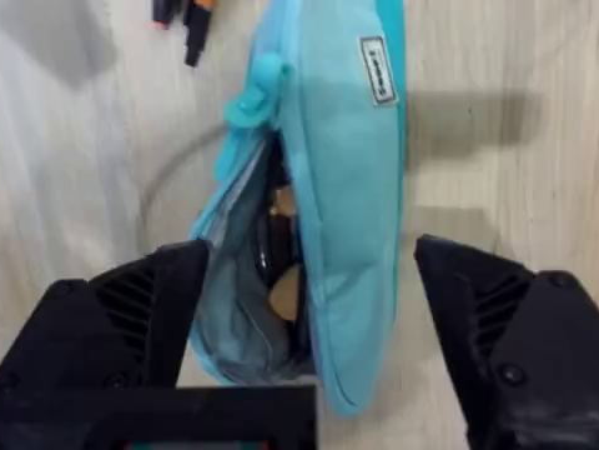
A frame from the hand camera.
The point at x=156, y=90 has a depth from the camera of 28 centimetres.
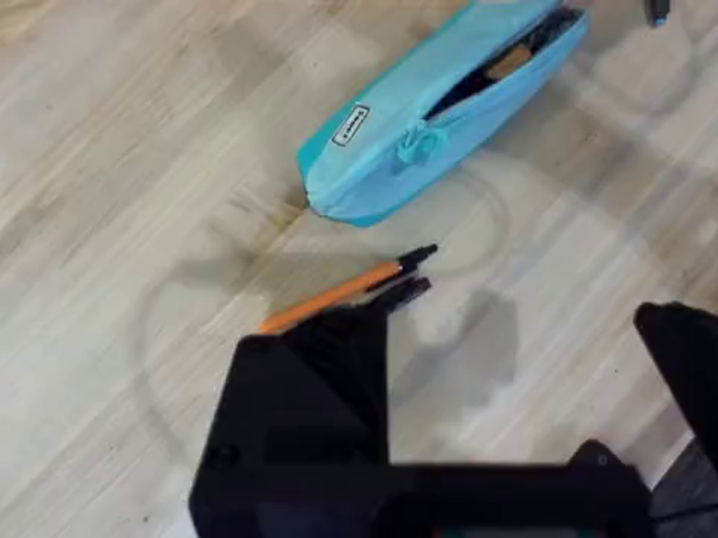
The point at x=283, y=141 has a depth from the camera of 42 centimetres.
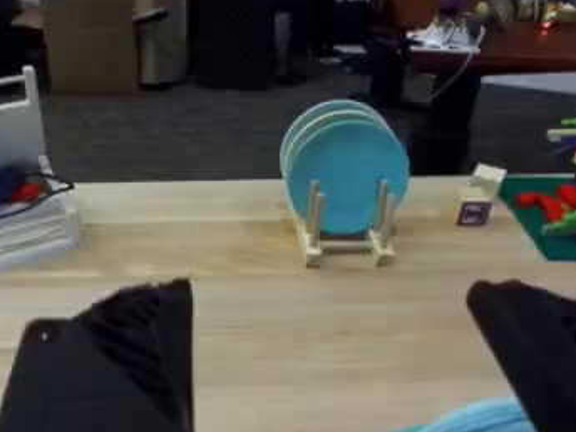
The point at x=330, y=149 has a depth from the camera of 59 centimetres.
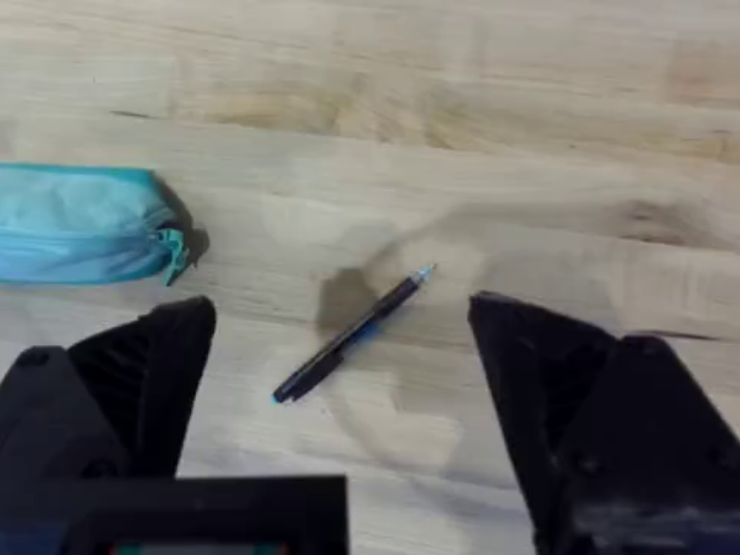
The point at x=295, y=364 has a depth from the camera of 40 centimetres.
